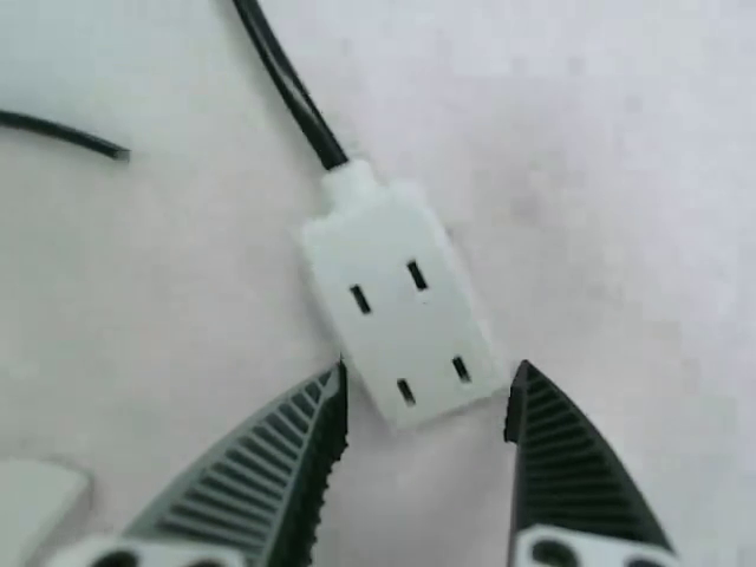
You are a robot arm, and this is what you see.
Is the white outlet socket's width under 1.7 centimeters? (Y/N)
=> N
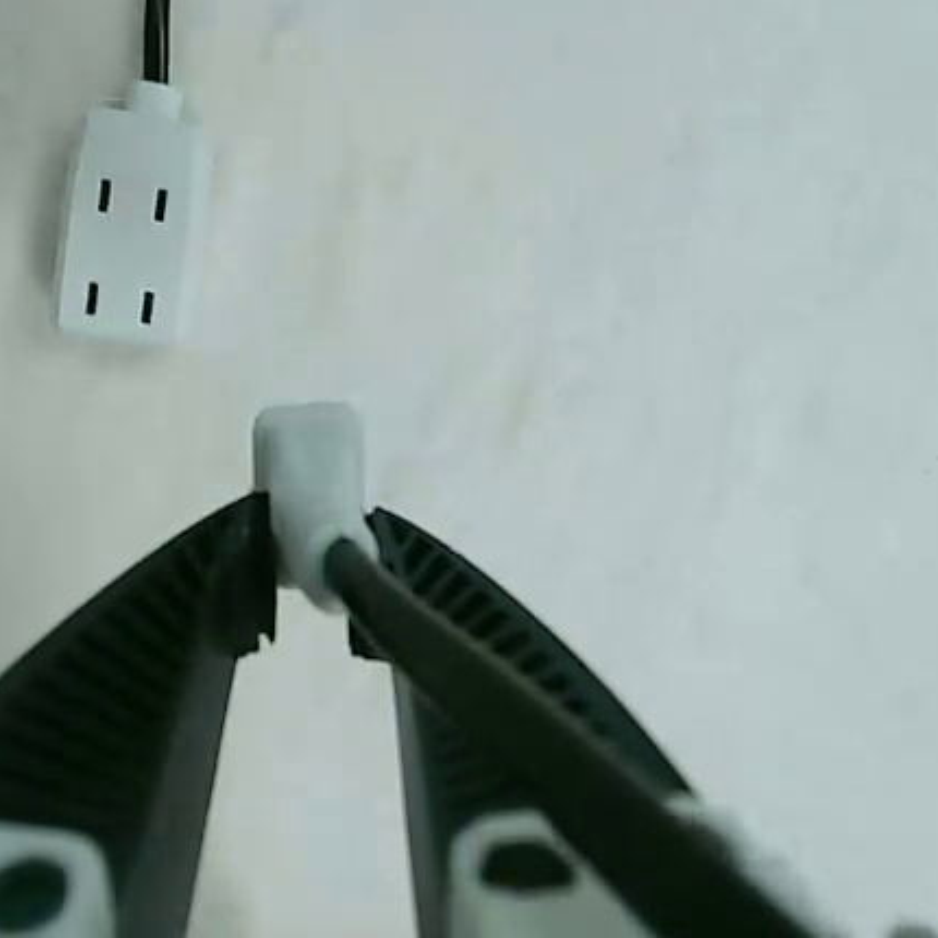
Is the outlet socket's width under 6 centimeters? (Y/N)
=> Y
